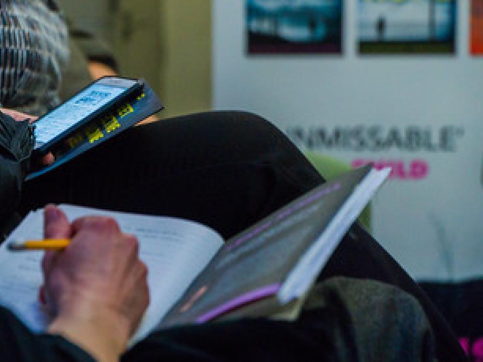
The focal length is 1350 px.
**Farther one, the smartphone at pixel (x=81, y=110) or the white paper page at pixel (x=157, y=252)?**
smartphone

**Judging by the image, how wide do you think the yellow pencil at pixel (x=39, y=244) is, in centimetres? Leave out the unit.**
0.7

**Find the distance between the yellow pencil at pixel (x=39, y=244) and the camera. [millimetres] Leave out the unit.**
941

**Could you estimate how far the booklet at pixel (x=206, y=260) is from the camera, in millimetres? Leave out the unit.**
1088

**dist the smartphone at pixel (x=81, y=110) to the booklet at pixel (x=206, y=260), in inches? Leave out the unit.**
11.2

